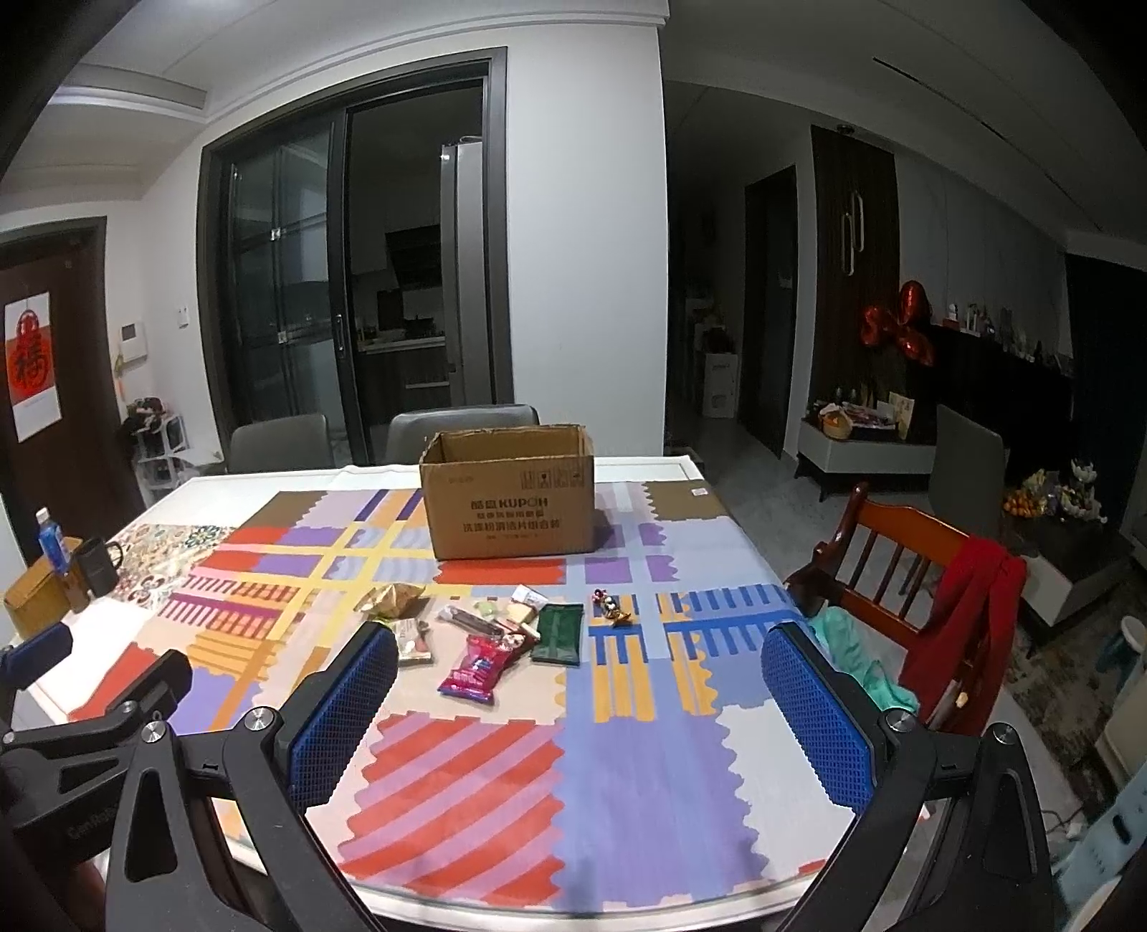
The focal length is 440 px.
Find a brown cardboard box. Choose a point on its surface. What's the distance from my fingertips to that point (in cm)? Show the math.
Where the fingertips would meet: at (583, 615), depth ≈ 12.9 cm
Brown cardboard box: at (507, 490), depth ≈ 58.3 cm
Forward = object depth − fingertip depth = 58.3 − 12.9 = 45.4 cm
Right of the fingertips ≈ -9.7 cm
Down from the fingertips ≈ -4.2 cm
Distance = √(forward² + right² + down²) = √(45.4² + (-9.7)² + (-4.2)²) = 46.6 cm
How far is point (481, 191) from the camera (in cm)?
145.1
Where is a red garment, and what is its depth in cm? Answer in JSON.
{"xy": [950, 629], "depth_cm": 46.9}
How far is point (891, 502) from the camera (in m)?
2.264
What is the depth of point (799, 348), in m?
2.540
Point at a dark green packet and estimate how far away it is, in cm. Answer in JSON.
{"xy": [559, 622], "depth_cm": 49.8}
